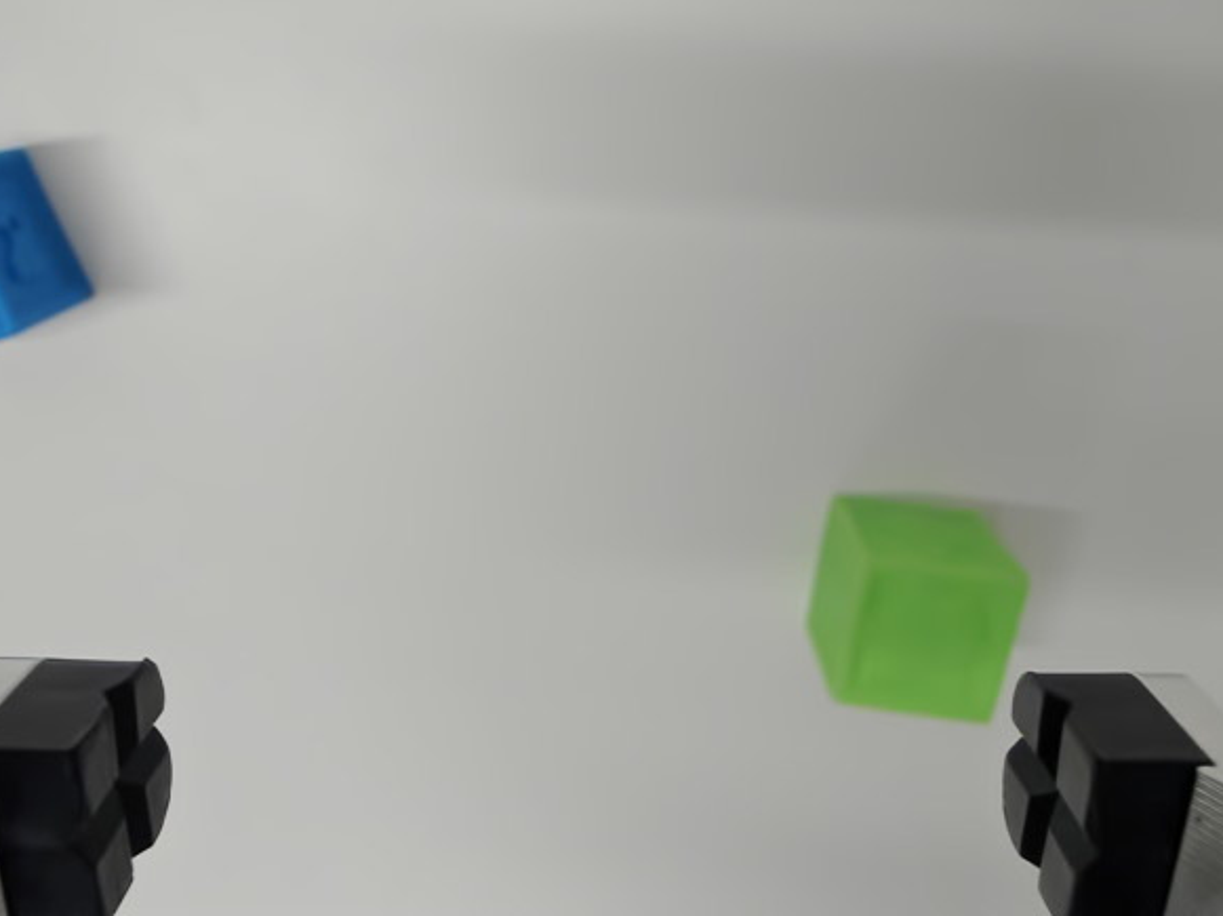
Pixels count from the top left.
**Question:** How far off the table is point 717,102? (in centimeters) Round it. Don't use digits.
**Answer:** Zero centimetres.

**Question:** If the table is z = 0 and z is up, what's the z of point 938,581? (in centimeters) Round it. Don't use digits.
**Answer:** Five centimetres.

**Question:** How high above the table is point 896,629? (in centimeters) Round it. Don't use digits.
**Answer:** Five centimetres.

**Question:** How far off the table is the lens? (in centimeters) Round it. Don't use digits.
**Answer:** Thirty-six centimetres.

